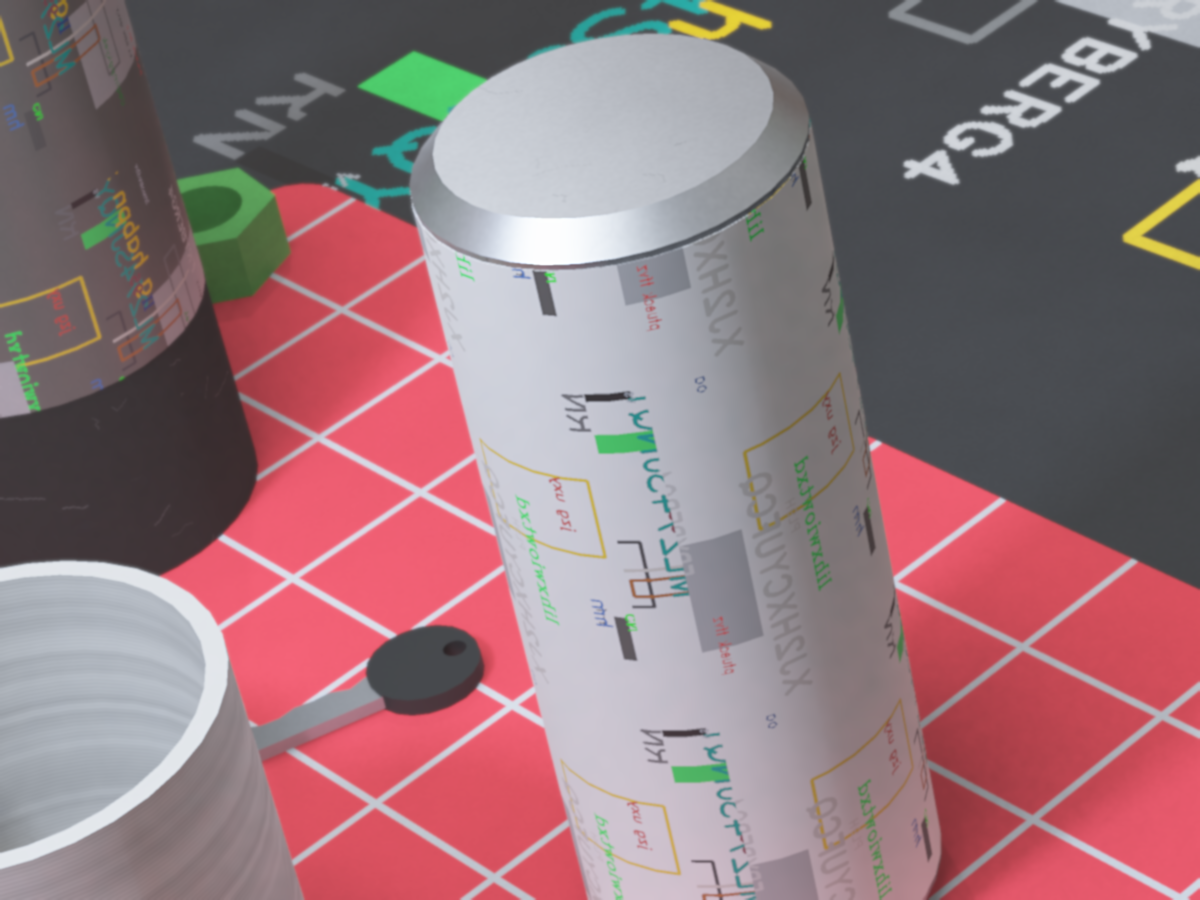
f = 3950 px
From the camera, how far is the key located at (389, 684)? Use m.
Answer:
about 0.641 meters
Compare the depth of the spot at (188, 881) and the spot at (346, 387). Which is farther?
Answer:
the spot at (346, 387)
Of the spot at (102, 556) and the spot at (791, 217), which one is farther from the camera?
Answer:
the spot at (102, 556)
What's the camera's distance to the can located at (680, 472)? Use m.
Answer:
about 0.513 meters
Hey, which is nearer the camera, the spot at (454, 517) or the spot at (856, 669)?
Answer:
the spot at (856, 669)
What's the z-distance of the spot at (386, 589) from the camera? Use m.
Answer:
about 0.667 meters
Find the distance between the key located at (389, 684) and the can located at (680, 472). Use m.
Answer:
about 0.140 meters
